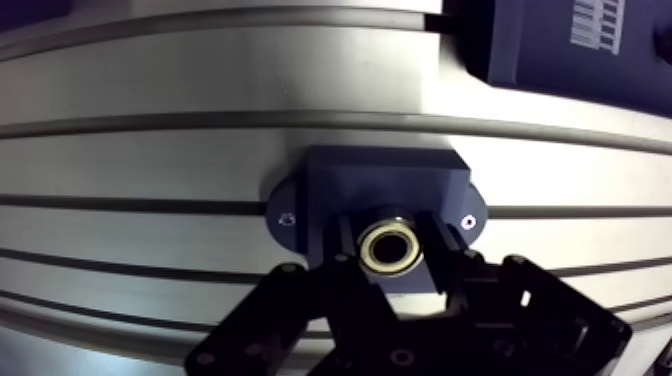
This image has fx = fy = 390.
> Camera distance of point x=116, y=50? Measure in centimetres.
I'd say 16.4 cm.
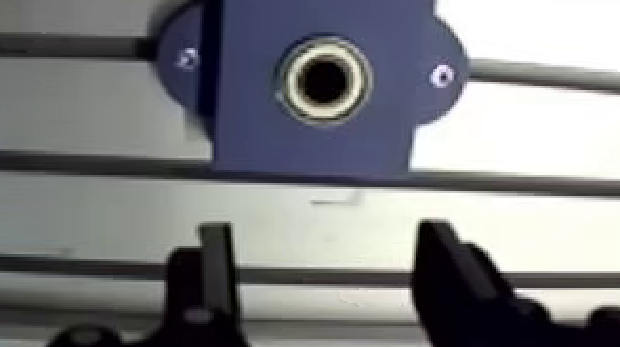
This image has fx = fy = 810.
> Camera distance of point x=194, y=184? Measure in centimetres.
I'd say 32.6 cm.
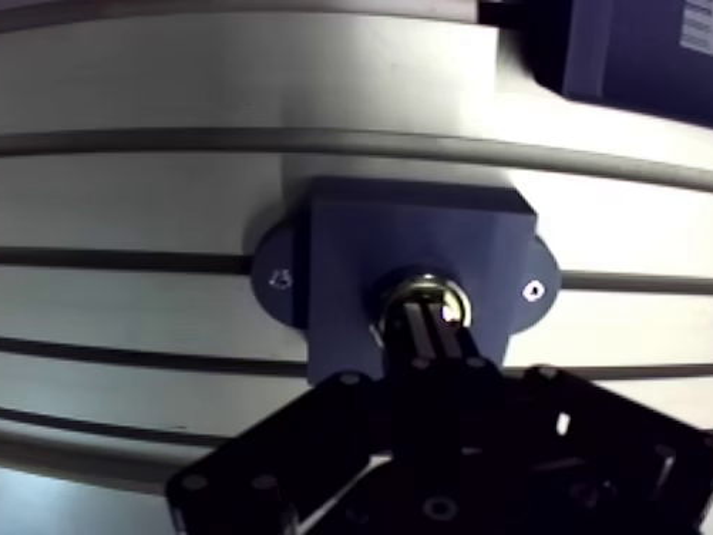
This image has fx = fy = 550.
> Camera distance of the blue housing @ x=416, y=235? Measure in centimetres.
I'd say 17.7 cm.
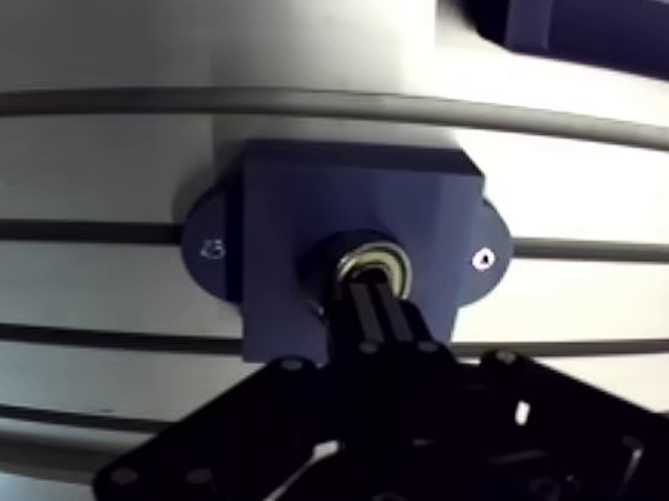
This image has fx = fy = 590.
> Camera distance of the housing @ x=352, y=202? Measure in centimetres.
I'd say 18.2 cm.
